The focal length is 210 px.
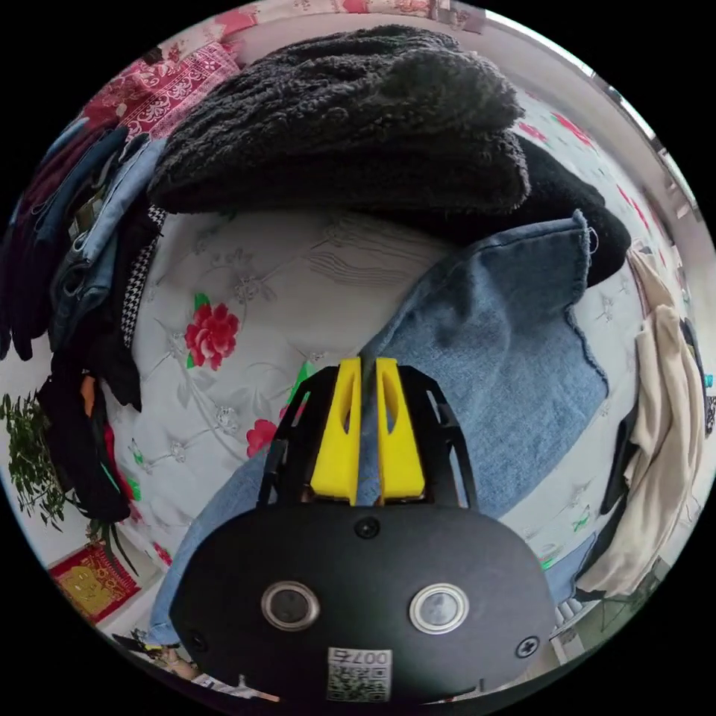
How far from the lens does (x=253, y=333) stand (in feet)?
0.612

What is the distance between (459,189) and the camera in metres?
0.097

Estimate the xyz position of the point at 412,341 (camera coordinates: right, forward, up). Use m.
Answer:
(0.044, 0.169, 0.019)

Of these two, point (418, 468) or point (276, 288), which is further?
point (276, 288)

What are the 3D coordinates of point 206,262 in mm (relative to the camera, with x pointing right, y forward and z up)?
(-178, 191, 120)

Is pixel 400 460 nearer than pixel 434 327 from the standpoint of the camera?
Yes

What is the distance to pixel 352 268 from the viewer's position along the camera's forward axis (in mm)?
179

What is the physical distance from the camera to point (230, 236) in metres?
0.189

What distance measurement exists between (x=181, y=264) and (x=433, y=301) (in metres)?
0.306

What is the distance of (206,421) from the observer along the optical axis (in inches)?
7.56

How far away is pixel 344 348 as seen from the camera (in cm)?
18.0

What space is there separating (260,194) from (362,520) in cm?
21.2

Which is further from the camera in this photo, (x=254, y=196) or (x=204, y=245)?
(x=204, y=245)

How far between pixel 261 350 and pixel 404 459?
0.549 ft

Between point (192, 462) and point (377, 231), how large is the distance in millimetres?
335

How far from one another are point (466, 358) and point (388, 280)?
9.6cm

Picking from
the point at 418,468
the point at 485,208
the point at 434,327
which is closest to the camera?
the point at 418,468

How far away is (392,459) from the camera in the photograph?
0.066 metres

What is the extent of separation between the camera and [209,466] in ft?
0.633

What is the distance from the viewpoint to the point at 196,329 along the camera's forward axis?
0.192 meters

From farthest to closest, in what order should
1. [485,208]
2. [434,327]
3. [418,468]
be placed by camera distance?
[434,327] > [485,208] > [418,468]

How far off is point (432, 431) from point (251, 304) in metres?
0.194

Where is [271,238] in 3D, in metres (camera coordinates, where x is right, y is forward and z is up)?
(-0.090, 0.185, 0.133)
